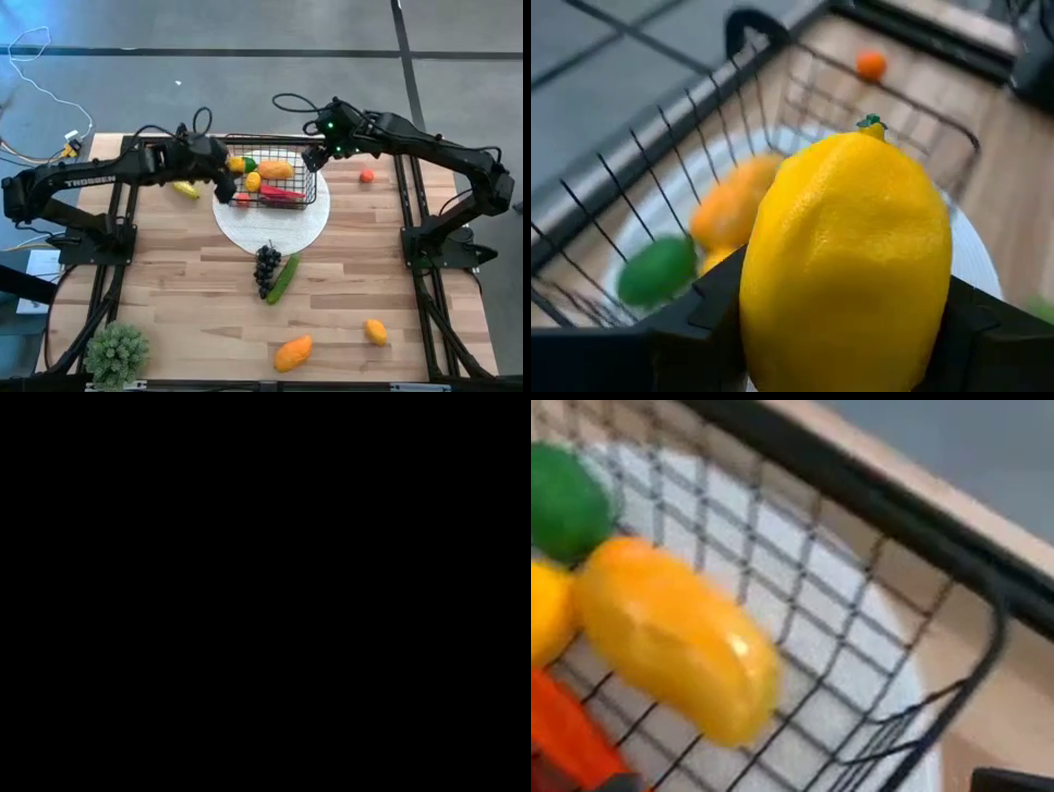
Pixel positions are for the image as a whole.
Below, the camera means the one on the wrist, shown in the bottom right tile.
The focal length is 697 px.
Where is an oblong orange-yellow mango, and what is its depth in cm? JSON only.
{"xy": [673, 638], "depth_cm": 30.5}
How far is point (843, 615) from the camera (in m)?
0.360
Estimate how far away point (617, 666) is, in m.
0.318
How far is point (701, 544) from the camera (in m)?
0.374
